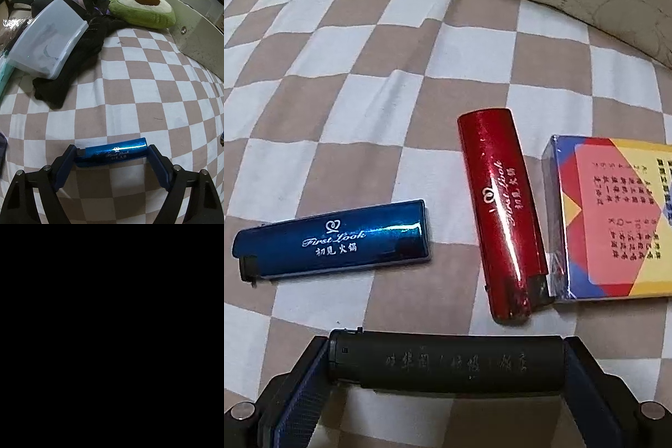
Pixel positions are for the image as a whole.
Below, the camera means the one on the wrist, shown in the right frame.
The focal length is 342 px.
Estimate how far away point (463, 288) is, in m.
0.121
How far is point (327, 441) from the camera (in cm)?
11.3
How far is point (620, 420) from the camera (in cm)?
6.7
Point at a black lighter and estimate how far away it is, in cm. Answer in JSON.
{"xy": [447, 366], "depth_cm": 10.4}
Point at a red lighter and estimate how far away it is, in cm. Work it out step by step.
Position in the image: (502, 220)
Edges: (475, 220), (535, 210)
Size in the image = sqrt((535 - 475)^2 + (220 - 210)^2) = 61 px
Physical size: about 2.2 cm
Distance = focal length * physical size / size in the image = 342 * 2.2 / 61 = 12.3 cm
